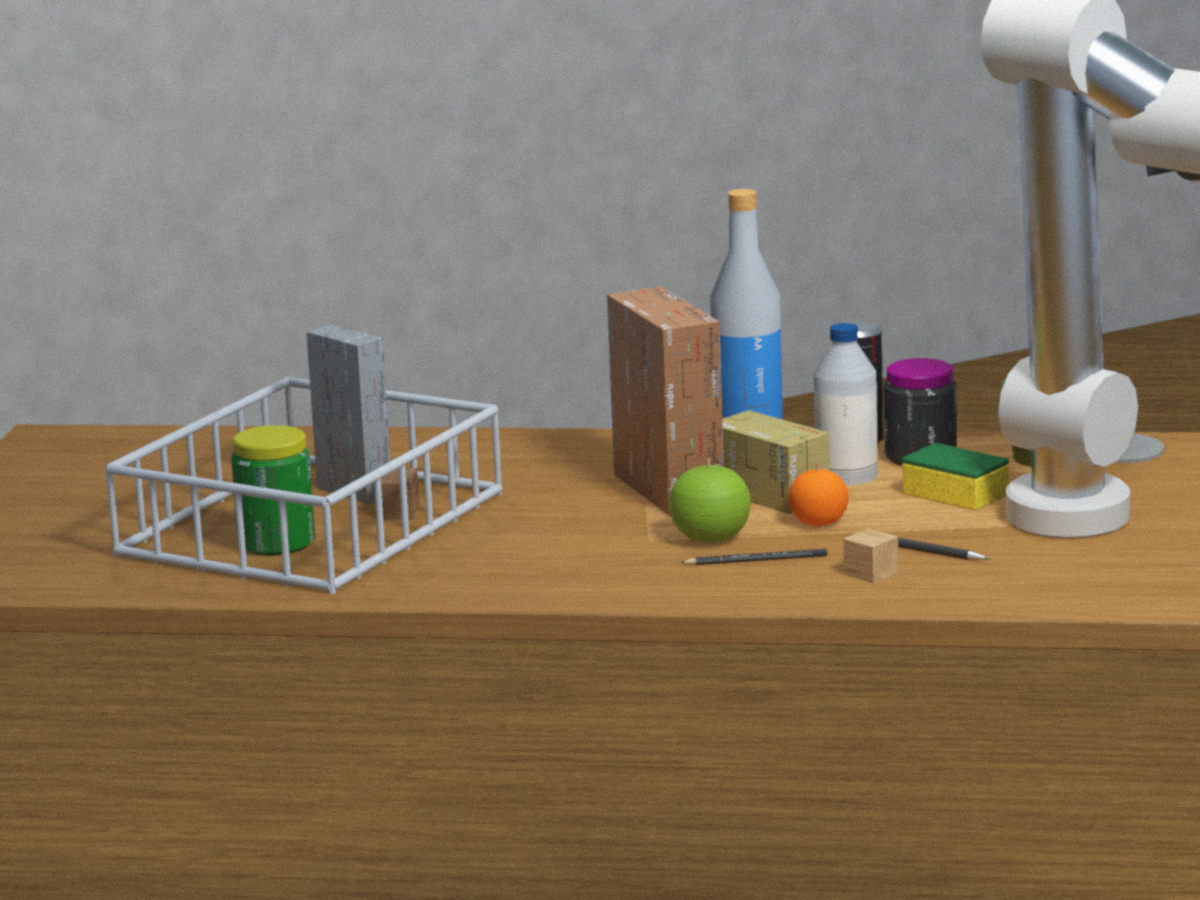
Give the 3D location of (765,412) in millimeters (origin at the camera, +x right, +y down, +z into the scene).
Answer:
(180, -41, 3694)

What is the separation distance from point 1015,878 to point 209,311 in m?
2.195

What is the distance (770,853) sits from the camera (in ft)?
16.231

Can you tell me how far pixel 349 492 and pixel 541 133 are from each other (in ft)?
10.724

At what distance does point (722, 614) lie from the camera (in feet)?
10.819

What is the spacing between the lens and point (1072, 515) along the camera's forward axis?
344.8cm

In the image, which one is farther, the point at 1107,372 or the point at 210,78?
the point at 210,78

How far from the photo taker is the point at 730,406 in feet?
12.115

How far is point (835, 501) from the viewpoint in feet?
11.474

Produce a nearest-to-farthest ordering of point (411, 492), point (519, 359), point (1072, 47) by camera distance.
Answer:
1. point (1072, 47)
2. point (411, 492)
3. point (519, 359)

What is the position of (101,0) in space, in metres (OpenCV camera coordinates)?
(-0.895, -0.807, 6.095)

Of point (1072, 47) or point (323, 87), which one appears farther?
point (323, 87)

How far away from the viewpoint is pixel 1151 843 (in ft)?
16.172

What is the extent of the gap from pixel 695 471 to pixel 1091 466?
0.404 metres

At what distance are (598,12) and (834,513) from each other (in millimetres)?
3221

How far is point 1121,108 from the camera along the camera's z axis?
329.5 centimetres

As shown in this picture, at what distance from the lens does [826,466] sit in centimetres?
358.7
